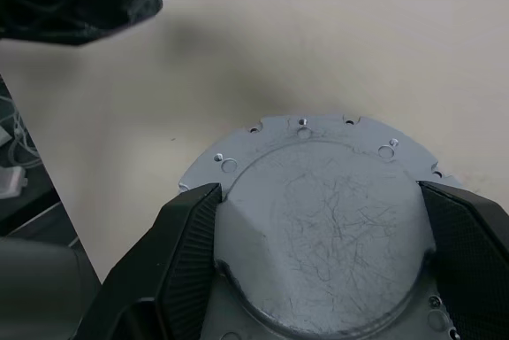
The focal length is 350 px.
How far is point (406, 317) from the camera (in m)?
0.079
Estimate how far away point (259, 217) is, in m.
0.092
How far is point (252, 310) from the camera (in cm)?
8.0
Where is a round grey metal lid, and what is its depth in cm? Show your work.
Position in the image: (324, 234)
Edge pixels: (193, 164), (419, 268)
Span in the image = √((419 - 193)² + (268 - 164)²) = 249 px
True span ≈ 6.9 cm
Depth = focal length · true span / span in the image = 350 · 6.9 / 249 = 9.7 cm
